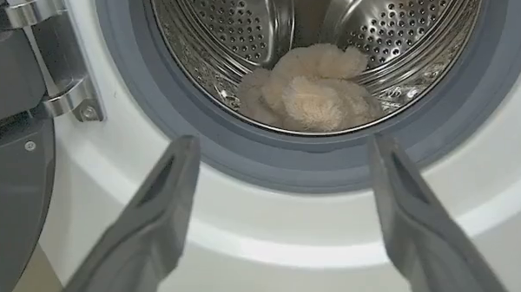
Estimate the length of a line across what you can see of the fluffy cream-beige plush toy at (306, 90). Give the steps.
Real size ≈ 14.0 cm
Endpoints: (240, 103), (355, 82)
Size in pixels = √((355 - 240)² + (103 - 82)²) = 117 px
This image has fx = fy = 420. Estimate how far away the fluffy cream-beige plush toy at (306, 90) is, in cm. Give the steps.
Depth = focal length · real size / size in pixels = 420 · 14.0 / 117 = 50.3 cm
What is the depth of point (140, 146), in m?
0.399
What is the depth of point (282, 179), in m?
0.406
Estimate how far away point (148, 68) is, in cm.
36.1
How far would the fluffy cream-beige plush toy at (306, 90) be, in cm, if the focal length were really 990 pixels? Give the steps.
Depth = focal length · real size / size in pixels = 990 · 14.0 / 117 = 118.5 cm
